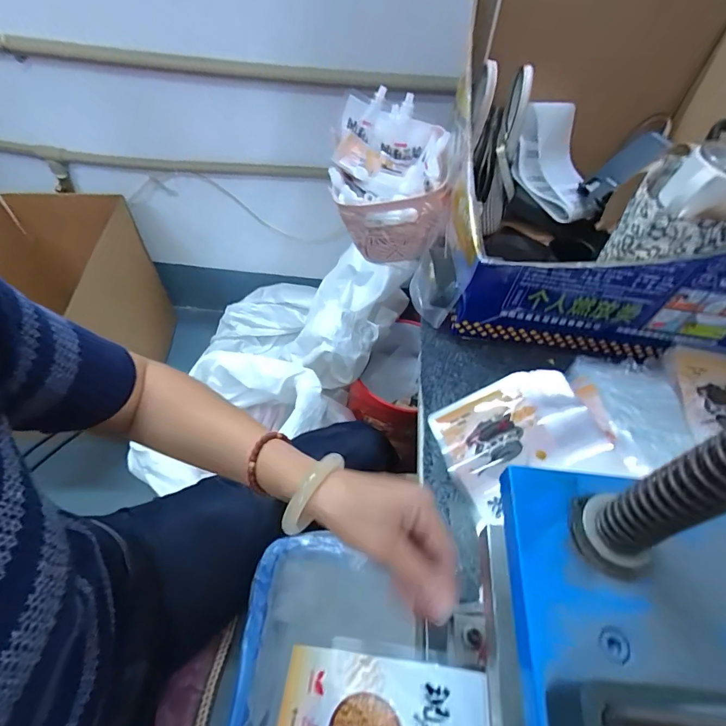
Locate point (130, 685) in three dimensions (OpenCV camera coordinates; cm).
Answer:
(-20.6, 28.6, 38.0)

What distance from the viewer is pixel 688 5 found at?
58.1cm

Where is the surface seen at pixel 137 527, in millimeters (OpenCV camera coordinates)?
(-281, 206, 533)

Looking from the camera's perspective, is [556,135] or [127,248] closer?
[556,135]

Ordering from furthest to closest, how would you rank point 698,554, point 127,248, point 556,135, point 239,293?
1. point 239,293
2. point 127,248
3. point 556,135
4. point 698,554

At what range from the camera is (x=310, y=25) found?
0.81 m

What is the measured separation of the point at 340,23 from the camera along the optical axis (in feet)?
2.48

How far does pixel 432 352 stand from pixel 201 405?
0.29m

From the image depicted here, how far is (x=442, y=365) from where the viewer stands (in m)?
0.52

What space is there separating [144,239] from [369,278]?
0.69m

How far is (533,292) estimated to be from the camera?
0.47 meters

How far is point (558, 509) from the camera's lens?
0.19m

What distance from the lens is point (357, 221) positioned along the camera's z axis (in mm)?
579

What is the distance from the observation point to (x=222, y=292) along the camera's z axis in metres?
1.37

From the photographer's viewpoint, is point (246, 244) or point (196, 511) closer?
point (196, 511)

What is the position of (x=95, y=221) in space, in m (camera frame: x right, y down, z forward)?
(-0.681, -0.360, 1.088)

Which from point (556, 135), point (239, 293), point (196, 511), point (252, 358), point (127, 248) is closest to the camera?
point (196, 511)

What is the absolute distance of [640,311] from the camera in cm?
48.0

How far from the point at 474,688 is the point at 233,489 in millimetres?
379

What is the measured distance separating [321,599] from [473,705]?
277 mm

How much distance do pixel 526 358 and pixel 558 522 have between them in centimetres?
38.3

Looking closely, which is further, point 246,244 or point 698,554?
point 246,244

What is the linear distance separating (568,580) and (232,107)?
108.7 centimetres
